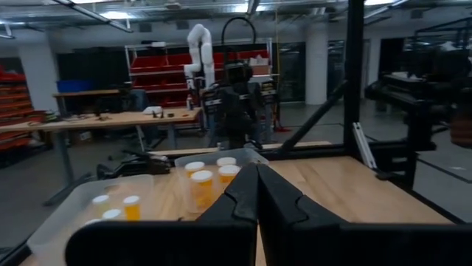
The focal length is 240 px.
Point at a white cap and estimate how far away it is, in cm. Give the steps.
Location: (200, 176)
Edge pixels: (191, 176), (212, 176)
Apparent size = 212 - 191 = 21 px
Real size ≈ 4.4 cm
Distance from the camera = focal length * real size / apparent size = 240 * 4.4 / 21 = 50.3 cm
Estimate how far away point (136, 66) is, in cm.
384.7
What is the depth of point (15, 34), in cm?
439.7
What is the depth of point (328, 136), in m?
3.873
